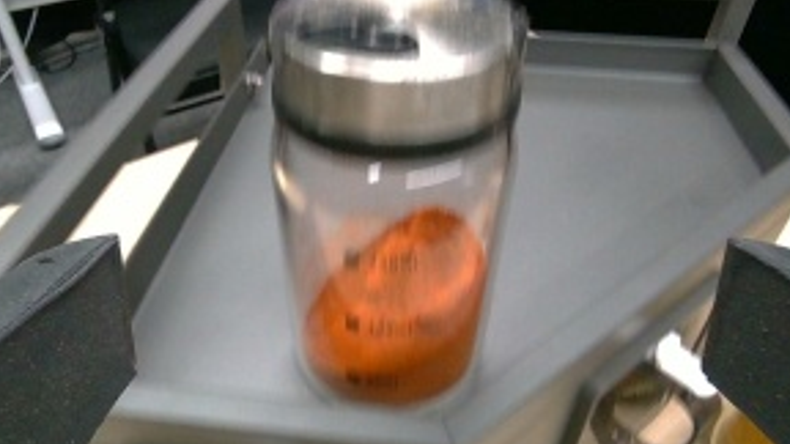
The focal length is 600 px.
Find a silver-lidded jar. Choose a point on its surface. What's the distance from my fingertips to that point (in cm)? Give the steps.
Where the fingertips would meet: at (413, 267), depth ≈ 11.4 cm
Silver-lidded jar: at (412, 231), depth ≈ 13.7 cm
Forward = object depth - fingertip depth = 13.7 - 11.4 = 2.3 cm
Right of the fingertips ≈ 0.2 cm
Down from the fingertips ≈ -0.7 cm
Total distance = sqrt(forward^2 + right^2 + down^2) = sqrt(2.3^2 + 0.2^2 + (-0.7)^2) = 2.4 cm
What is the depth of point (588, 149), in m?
0.289
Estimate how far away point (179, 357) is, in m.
0.202
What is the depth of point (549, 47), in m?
0.340
